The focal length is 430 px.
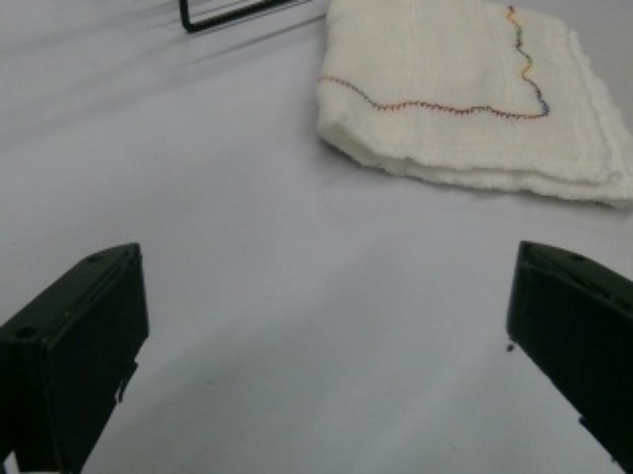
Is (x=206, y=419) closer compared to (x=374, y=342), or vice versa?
(x=206, y=419)

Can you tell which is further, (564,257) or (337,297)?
(337,297)

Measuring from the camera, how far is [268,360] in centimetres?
13.1

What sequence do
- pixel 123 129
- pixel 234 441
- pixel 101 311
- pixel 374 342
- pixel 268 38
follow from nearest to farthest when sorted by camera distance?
pixel 101 311 → pixel 234 441 → pixel 374 342 → pixel 123 129 → pixel 268 38

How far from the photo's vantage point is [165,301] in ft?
0.447

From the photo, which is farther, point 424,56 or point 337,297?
point 424,56

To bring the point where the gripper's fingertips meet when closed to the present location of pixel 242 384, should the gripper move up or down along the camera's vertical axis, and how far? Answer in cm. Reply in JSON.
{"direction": "down", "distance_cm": 3.6}

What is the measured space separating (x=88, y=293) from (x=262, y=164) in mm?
120

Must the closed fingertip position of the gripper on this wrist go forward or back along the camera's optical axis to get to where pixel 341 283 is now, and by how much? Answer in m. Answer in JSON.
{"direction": "forward", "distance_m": 0.038}

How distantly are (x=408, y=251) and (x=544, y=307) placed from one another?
0.082 metres

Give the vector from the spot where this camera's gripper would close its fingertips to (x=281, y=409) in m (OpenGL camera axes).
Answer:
(-0.010, -0.043, -0.010)

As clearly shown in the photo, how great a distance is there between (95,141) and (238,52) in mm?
93

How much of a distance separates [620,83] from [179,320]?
281 mm

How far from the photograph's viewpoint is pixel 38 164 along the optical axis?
0.160m

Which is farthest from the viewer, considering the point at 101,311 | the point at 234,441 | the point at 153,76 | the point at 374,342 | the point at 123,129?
the point at 153,76

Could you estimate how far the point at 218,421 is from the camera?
0.118m

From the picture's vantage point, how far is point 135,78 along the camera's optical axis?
0.199 meters

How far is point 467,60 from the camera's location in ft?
0.722

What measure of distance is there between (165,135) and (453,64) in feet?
0.469

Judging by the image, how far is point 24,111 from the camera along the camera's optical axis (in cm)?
17.5

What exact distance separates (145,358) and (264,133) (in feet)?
0.360

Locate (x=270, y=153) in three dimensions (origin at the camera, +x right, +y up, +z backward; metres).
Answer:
(-0.020, 0.036, -0.184)

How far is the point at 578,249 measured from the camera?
180 mm

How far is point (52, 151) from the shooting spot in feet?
0.540

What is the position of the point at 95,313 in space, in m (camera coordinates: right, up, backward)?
(-0.036, -0.012, -0.067)

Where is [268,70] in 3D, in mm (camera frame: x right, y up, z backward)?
(-25, 86, -219)

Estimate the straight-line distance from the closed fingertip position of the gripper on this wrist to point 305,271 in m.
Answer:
0.039
